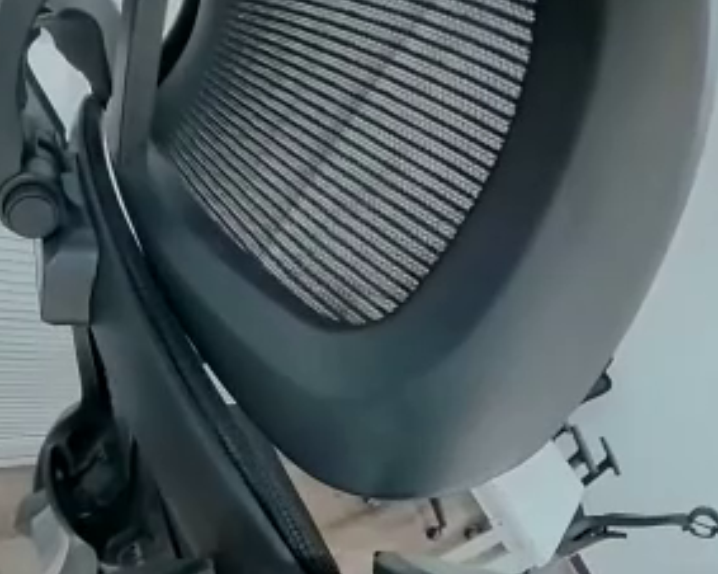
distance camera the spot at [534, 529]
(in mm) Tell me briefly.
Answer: The distance from the camera to the spot at [534, 529] is 688 mm.
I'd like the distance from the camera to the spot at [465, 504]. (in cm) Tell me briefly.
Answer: The distance from the camera to the spot at [465, 504] is 184.8 cm.
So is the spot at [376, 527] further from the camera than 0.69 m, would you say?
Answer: Yes.
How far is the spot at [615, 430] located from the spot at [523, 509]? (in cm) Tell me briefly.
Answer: The Euclidean distance from the spot at [615, 430] to the spot at [523, 509] measures 195.6 cm.
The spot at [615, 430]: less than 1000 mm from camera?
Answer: No.
